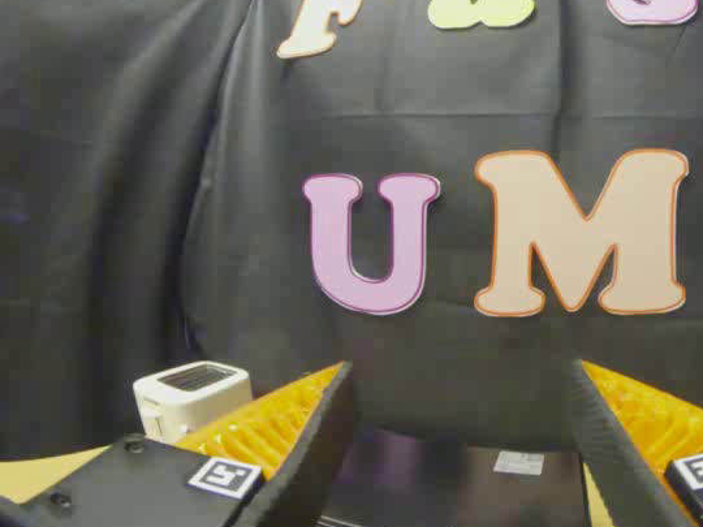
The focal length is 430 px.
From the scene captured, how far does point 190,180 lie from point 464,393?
81.6cm

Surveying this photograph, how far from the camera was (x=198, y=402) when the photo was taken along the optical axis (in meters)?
0.61

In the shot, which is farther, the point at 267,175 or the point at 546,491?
the point at 267,175

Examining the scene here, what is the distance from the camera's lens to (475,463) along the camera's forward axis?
0.55 m

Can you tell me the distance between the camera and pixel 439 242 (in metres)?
0.71

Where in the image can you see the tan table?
[14, 475]

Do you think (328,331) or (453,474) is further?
(328,331)

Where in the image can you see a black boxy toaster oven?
[457, 514]

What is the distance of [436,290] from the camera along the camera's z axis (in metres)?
0.72

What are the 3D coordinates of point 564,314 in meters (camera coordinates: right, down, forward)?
(0.328, 0.102, 0.612)

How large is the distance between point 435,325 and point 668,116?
0.57 meters

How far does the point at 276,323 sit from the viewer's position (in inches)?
35.67

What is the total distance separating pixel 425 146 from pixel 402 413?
570 millimetres

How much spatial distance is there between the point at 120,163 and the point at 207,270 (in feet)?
1.16

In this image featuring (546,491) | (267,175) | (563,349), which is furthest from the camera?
(267,175)

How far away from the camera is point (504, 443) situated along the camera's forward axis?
67.7 centimetres

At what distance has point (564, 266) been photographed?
1.990 ft

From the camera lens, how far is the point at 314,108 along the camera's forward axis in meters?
0.84

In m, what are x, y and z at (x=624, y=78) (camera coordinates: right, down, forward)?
(0.439, -0.347, 0.533)
